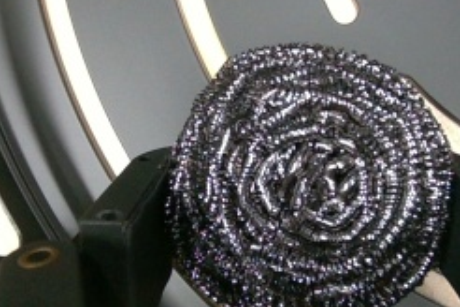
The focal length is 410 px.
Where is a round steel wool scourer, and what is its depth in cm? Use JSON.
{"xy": [313, 154], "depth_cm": 6.4}
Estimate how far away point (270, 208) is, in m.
0.064
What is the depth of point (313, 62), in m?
0.067
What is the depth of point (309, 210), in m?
0.063
